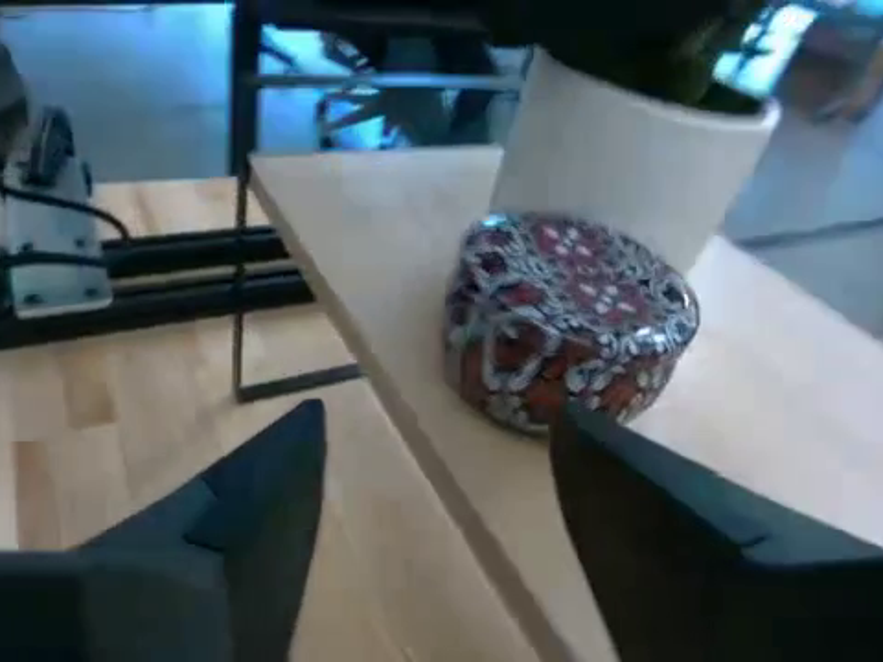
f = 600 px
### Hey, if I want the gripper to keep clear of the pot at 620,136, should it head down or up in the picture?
down

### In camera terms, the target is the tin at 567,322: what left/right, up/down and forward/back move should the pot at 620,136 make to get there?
left by 23 mm, down by 51 mm, back by 30 mm

